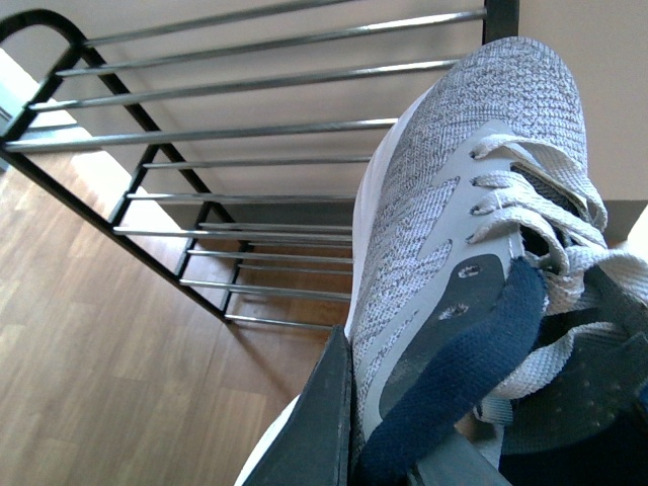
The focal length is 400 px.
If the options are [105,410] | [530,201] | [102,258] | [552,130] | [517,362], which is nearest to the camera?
[517,362]

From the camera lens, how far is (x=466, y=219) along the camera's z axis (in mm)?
92

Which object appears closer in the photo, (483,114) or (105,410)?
(483,114)

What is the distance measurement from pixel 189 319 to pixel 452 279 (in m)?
0.867

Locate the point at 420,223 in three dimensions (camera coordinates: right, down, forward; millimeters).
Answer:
(24, -6, 102)

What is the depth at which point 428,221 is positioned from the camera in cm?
10.0

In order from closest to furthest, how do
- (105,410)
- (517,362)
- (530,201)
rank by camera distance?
(517,362), (530,201), (105,410)

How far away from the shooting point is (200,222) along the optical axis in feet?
2.264

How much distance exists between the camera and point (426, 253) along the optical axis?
91 mm

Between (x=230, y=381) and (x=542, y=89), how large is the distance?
75.9 centimetres

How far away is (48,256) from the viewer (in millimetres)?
1114

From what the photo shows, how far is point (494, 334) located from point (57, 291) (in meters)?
1.208

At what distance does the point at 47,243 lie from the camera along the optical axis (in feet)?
3.754

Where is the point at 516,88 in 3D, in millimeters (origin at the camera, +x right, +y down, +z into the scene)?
(64, -53, 132)

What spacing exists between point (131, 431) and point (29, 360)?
360mm

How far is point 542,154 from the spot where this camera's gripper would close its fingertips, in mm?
67

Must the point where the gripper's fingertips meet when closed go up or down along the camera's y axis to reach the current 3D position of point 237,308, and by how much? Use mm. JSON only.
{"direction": "down", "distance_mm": 103}

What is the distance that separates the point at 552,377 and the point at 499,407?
0.016m

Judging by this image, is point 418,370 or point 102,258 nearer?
point 418,370

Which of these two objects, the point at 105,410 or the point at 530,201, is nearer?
the point at 530,201

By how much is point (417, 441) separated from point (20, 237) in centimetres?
145.5

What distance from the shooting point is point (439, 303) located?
77 mm

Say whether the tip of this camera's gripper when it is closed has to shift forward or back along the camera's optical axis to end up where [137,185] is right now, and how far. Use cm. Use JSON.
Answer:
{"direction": "forward", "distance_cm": 48.1}

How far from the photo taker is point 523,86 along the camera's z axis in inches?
5.23

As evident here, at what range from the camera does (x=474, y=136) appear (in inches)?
4.77

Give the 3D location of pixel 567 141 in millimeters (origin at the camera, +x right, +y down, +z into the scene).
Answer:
(72, -32, 118)

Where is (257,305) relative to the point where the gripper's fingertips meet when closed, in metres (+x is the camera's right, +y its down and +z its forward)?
(-0.145, 0.096, 0.731)
